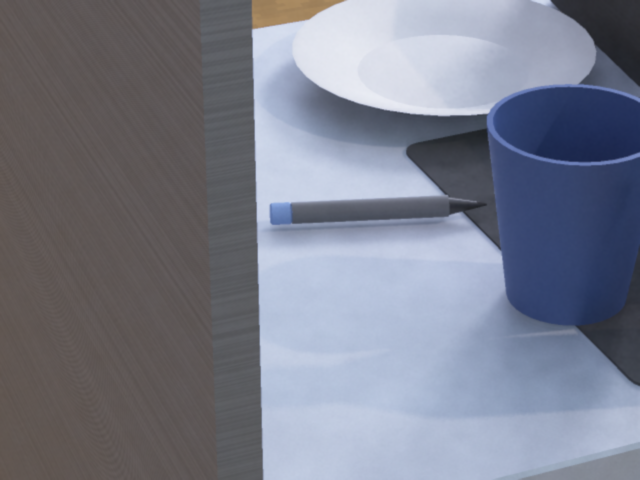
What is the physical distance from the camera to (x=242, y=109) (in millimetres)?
781

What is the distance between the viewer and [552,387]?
3.274 feet

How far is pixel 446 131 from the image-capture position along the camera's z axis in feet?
4.039

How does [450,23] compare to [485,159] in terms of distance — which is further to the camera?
[450,23]

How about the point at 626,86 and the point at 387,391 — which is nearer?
the point at 387,391

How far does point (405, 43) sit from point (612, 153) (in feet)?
0.959

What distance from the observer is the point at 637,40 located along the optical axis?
126.9 cm

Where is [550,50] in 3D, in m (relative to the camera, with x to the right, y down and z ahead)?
(0.143, -0.118, 1.298)

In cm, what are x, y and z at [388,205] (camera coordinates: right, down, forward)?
(3.7, -1.9, 112.8)

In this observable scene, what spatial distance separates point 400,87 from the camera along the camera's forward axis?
1269mm

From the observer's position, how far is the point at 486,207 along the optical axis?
1147 mm

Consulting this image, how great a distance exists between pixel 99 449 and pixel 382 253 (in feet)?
0.596

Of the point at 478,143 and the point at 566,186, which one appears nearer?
the point at 566,186

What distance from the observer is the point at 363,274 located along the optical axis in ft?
3.575

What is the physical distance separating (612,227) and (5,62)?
33.3 centimetres

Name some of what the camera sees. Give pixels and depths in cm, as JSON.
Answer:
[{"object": "marker", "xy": [368, 209], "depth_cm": 112.7}, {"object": "plate", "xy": [441, 52], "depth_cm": 131.2}]

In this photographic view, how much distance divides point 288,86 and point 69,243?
28.3 centimetres

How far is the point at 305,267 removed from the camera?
109.6 centimetres
